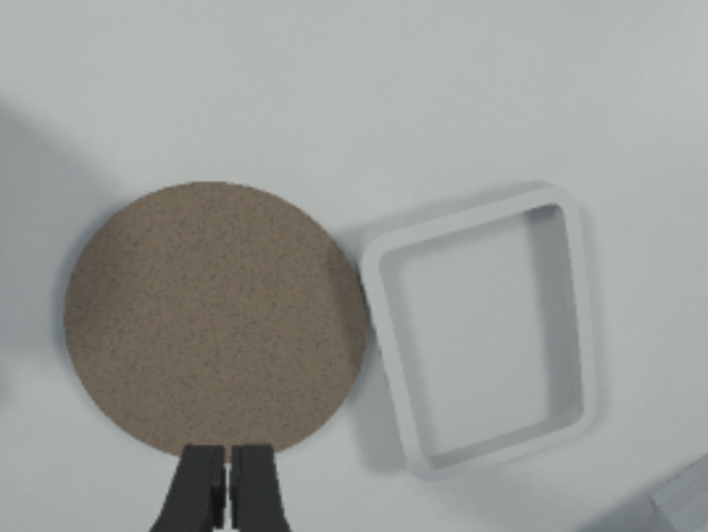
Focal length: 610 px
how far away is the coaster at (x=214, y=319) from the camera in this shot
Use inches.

7.4 inches

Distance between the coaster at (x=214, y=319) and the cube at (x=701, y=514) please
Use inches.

8.3 inches

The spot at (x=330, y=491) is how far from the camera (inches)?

8.6 inches

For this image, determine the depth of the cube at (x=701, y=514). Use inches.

8.5 inches

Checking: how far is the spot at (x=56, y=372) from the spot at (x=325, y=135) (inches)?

4.7 inches

